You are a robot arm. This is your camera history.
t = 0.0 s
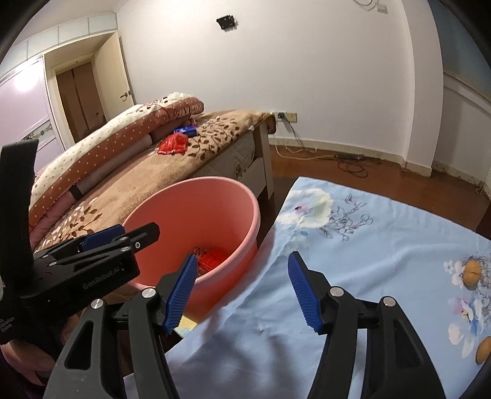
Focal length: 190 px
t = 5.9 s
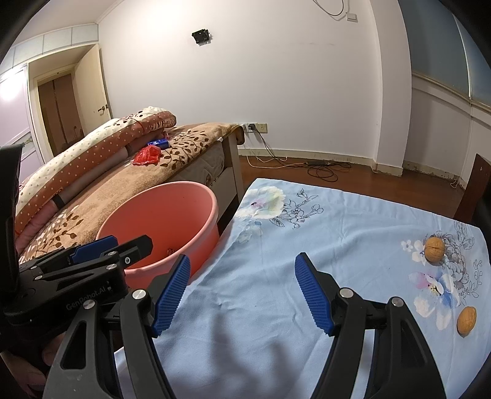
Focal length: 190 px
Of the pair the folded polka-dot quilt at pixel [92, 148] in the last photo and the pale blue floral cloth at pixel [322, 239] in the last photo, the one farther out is the folded polka-dot quilt.
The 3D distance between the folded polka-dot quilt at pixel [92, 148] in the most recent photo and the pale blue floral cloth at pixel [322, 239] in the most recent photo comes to 69.8 cm.
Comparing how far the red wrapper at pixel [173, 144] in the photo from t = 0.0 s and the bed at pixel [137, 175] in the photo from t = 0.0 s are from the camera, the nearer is the bed.
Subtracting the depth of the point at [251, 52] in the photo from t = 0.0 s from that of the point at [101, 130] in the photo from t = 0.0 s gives -75.4 cm.
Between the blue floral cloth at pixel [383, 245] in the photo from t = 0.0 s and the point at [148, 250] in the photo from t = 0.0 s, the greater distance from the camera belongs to the point at [148, 250] in the photo from t = 0.0 s.
